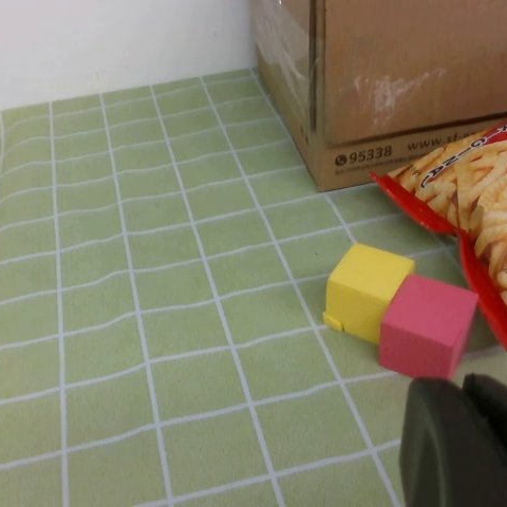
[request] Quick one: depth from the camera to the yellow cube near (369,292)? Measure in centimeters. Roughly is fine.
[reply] 33
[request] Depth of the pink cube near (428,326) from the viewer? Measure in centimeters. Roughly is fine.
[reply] 31
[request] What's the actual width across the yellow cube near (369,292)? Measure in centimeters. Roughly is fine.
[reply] 3
